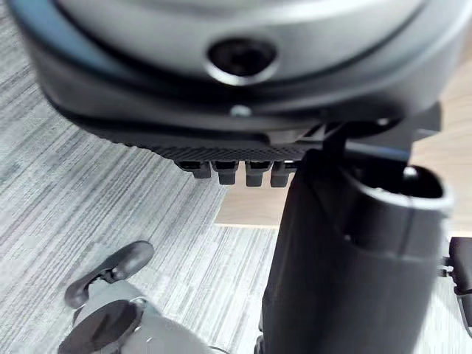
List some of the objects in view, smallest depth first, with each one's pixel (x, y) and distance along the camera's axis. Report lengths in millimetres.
black plastic part: [354, 266]; 48 mm
black plastic part: [394, 144]; 53 mm
black plastic part: [226, 170]; 132 mm
black plastic part: [200, 170]; 133 mm
black plastic part: [126, 262]; 515 mm

